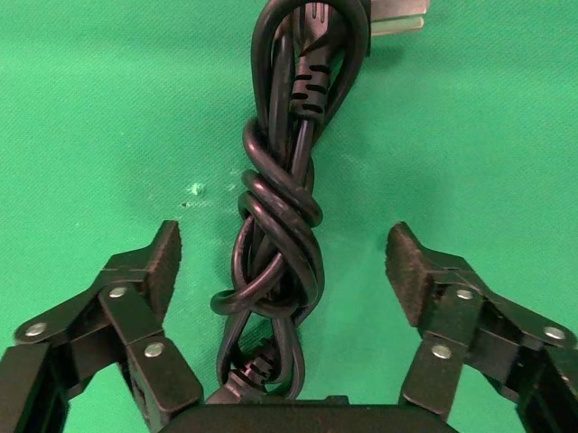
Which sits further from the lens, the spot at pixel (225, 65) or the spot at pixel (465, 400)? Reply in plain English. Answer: The spot at pixel (465, 400) is the farther one.
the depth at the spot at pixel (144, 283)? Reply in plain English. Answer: That's 11.9 centimeters.
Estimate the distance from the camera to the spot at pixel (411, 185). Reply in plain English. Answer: That's 17.9 centimeters.
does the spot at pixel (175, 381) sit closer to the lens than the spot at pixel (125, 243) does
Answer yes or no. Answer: yes
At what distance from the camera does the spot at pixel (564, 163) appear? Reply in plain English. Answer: Maybe 17.7 centimeters.
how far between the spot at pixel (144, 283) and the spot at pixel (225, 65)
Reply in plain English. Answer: About 10.3 centimeters apart.
